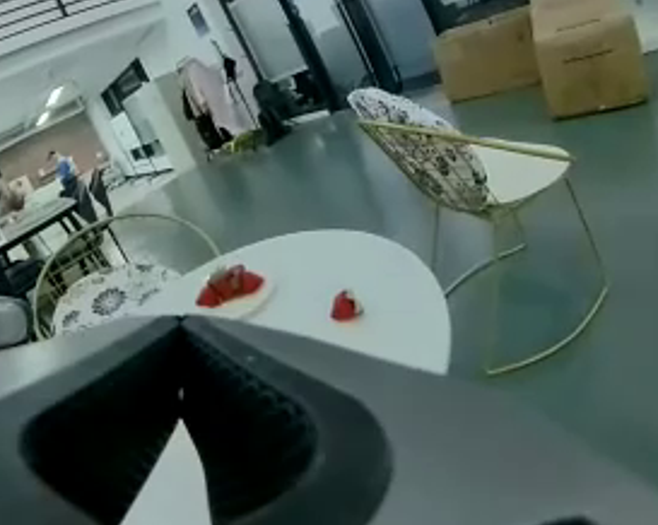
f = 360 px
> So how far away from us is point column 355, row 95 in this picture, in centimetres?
81.0
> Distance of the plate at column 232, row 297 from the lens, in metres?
0.535
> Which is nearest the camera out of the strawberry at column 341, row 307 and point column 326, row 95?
strawberry at column 341, row 307
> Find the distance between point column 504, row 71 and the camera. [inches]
104.2
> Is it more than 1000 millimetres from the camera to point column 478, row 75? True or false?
True
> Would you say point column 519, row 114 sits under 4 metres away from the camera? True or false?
True
